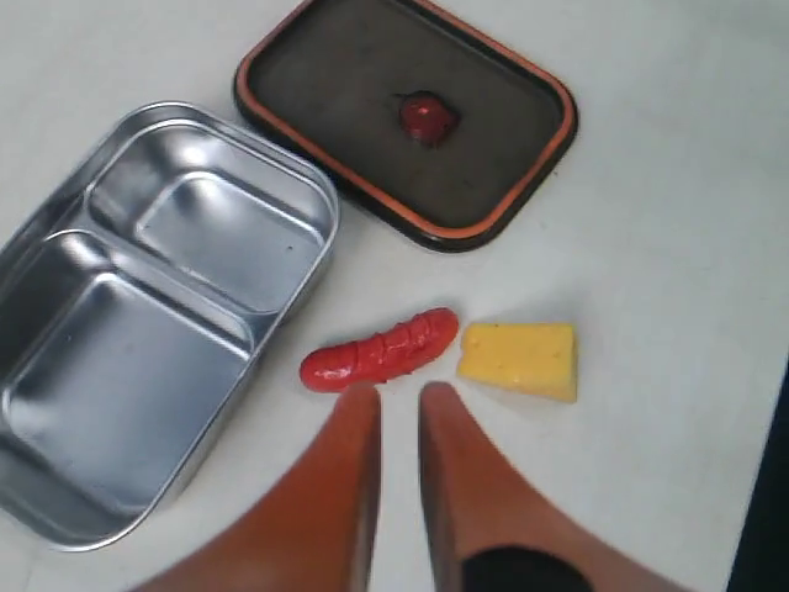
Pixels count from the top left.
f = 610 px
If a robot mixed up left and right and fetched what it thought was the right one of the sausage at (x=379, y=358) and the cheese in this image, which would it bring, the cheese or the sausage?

the sausage

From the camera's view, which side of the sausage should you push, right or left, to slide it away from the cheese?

right

